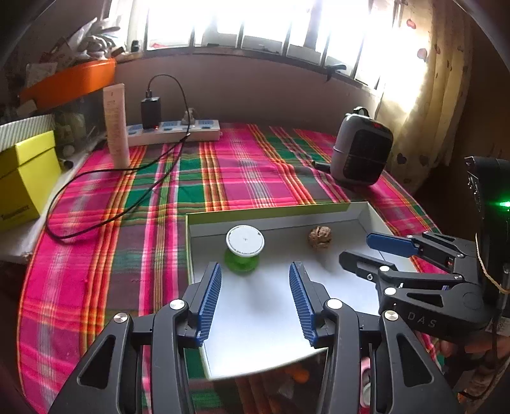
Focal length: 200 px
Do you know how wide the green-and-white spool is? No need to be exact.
3 cm.
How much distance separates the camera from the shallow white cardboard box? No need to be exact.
15 cm.
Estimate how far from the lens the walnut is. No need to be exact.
20 cm.
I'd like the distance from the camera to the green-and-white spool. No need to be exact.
17 cm.
